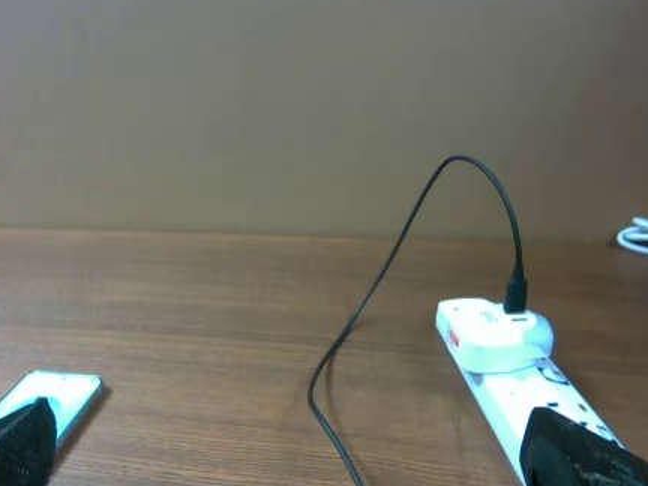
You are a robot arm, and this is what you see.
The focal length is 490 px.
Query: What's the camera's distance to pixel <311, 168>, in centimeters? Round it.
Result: From where the picture was taken, pixel <311, 168> is about 62 cm away.
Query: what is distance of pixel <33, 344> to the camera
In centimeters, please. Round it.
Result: The image puts pixel <33, 344> at a depth of 42 cm.
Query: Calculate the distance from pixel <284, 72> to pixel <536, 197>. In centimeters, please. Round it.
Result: The distance of pixel <284, 72> from pixel <536, 197> is about 34 cm.
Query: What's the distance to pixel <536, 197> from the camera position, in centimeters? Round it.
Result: Pixel <536, 197> appears at a camera distance of 62 cm.
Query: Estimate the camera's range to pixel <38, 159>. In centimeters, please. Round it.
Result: The distance from the camera to pixel <38, 159> is 63 cm.
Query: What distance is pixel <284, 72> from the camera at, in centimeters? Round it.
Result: In this image, the depth of pixel <284, 72> is roughly 57 cm.
